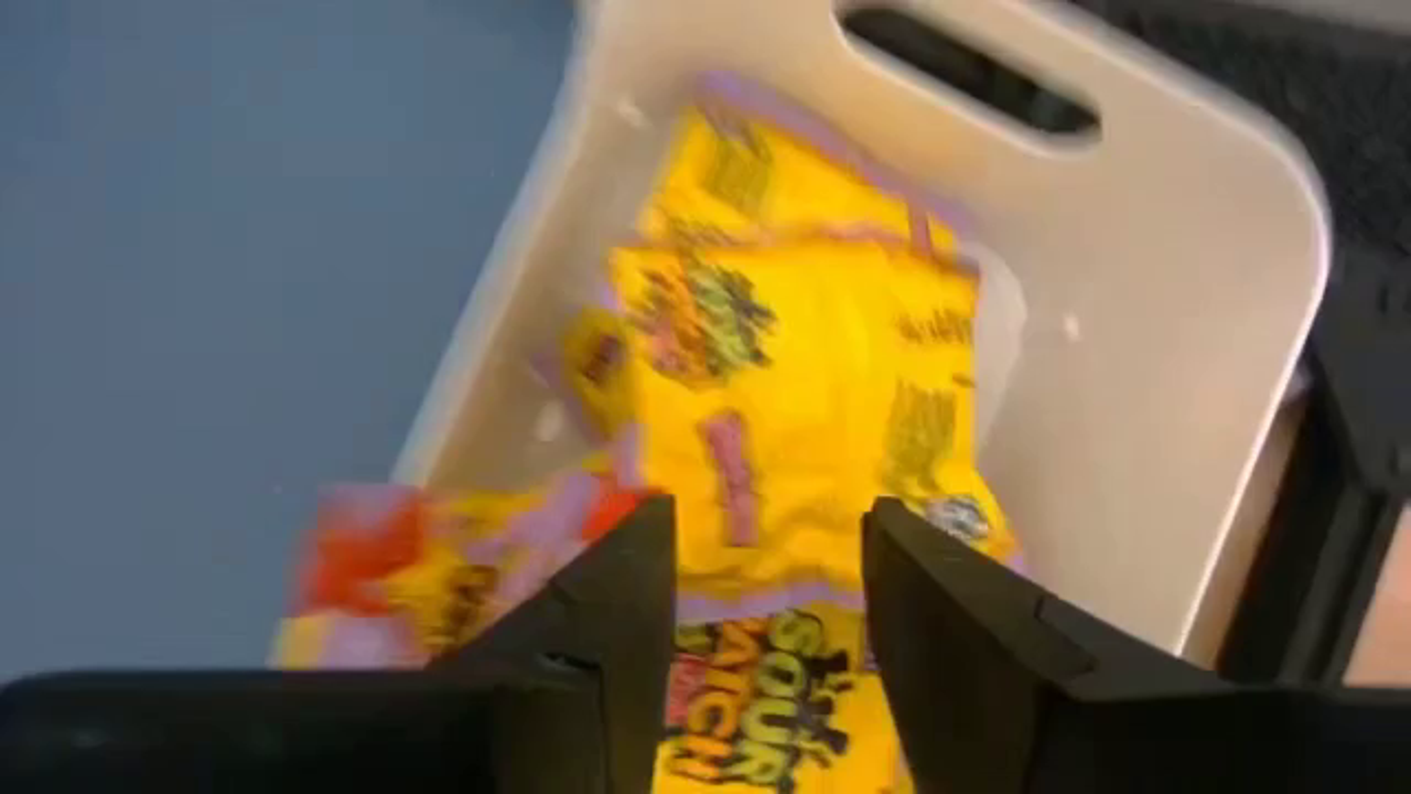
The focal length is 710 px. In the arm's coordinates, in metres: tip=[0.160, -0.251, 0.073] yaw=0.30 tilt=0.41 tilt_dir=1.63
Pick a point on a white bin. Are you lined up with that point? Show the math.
White bin: pixel (1149, 221)
Spot straight below the gripper: (754, 506)
Offset right in the image ≈ 0.081 m
Offset up in the image ≈ 0.056 m
Image right, in the arm's axes = (cos(yaw), sin(yaw)) = (cos(0.30), sin(0.30)) = (0.955, 0.296)
Image up, in the arm's axes = (-sin(yaw), cos(yaw)) = (-0.296, 0.955)
Move = offset right × image right + offset up × image up = 0.081 × (0.955, 0.296) + 0.056 × (-0.296, 0.955) = (0.061, 0.077) m
New position = tip + move = (0.160, -0.251) + (0.061, 0.077) = (0.221, -0.174) m
Length of the move = √(0.061² + 0.077²) = 0.098 m
Lined up (within 0.02 m)? 0.098 ≥ 0.02, so no
